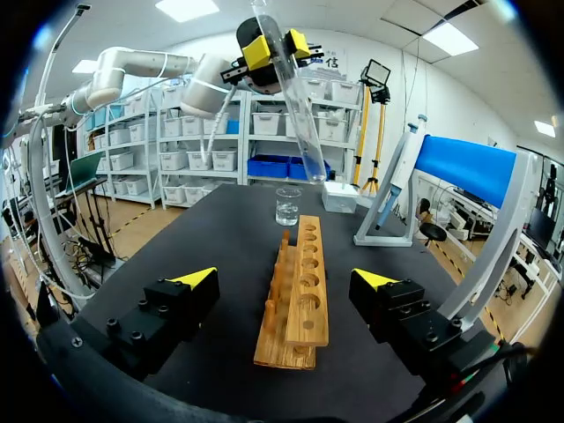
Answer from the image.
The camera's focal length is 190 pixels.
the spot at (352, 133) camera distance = 78.9 inches.
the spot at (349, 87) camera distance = 59.4 inches.
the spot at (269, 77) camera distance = 8.3 inches.
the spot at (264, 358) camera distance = 6.0 inches.
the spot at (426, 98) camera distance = 71.6 inches.
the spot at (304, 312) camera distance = 5.7 inches.
